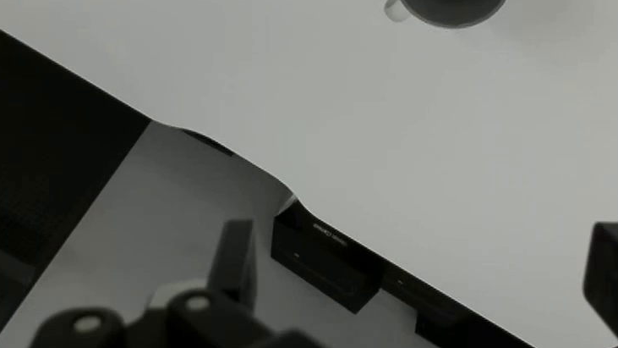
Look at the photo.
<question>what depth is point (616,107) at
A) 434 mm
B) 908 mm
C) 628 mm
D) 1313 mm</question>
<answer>C</answer>
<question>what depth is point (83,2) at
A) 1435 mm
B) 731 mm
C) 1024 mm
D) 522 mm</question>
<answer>B</answer>
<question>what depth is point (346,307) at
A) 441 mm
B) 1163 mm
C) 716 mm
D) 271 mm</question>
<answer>B</answer>
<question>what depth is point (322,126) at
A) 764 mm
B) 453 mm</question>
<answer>A</answer>
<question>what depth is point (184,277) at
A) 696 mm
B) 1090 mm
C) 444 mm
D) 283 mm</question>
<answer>B</answer>
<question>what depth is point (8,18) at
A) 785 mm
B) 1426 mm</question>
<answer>A</answer>
